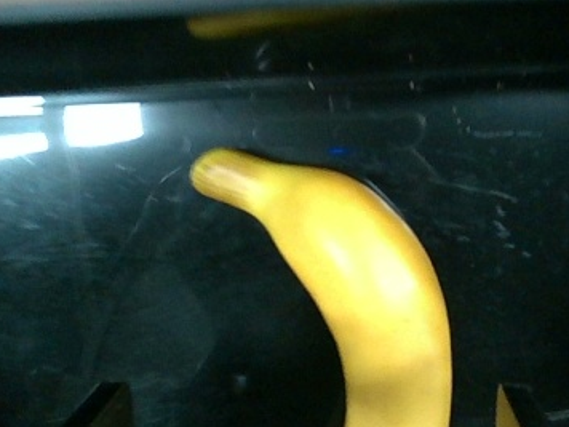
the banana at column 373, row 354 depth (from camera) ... 19 centimetres
